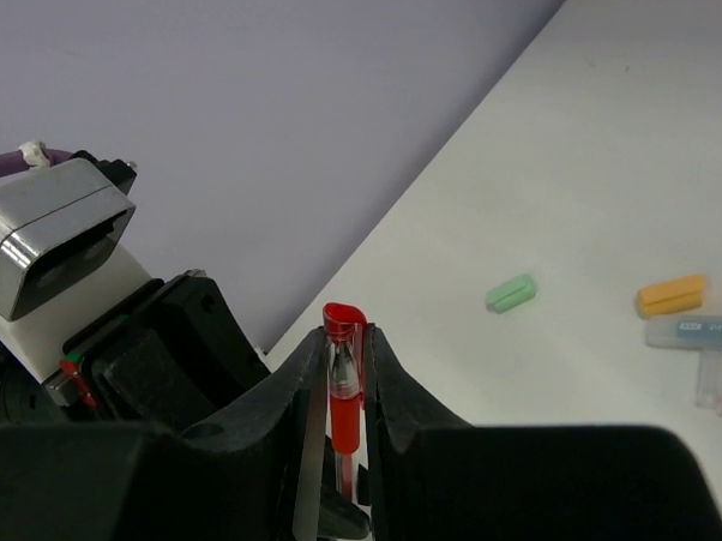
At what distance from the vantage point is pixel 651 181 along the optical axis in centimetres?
41.7

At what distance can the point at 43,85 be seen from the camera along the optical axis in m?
0.486

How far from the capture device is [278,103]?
58.6cm

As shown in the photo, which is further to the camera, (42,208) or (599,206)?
(599,206)

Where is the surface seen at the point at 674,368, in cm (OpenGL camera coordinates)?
(22.1, -6.9, -32.8)

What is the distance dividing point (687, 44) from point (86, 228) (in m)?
0.567

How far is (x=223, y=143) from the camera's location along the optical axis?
0.582m

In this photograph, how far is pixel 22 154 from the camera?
0.143 m

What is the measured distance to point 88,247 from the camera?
0.150 metres

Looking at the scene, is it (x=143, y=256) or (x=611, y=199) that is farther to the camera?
(x=143, y=256)

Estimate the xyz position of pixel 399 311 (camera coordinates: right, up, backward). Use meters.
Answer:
(0.045, -0.047, -0.547)

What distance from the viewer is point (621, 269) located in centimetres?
39.4

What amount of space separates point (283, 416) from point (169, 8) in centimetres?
55.1

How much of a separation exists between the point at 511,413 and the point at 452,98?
0.458m

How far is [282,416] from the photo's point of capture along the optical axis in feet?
0.265

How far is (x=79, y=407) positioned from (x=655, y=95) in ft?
1.767

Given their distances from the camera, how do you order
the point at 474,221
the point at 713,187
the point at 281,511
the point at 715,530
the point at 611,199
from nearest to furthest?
the point at 715,530 < the point at 281,511 < the point at 713,187 < the point at 611,199 < the point at 474,221

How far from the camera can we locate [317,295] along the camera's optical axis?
72.6cm

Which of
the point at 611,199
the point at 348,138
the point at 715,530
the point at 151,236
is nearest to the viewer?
the point at 715,530

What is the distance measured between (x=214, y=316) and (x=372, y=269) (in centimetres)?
43.9

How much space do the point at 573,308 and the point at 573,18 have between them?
432 millimetres

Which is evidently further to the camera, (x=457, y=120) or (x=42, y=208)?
(x=457, y=120)

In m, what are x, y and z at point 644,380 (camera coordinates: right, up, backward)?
(0.205, -0.080, -0.337)
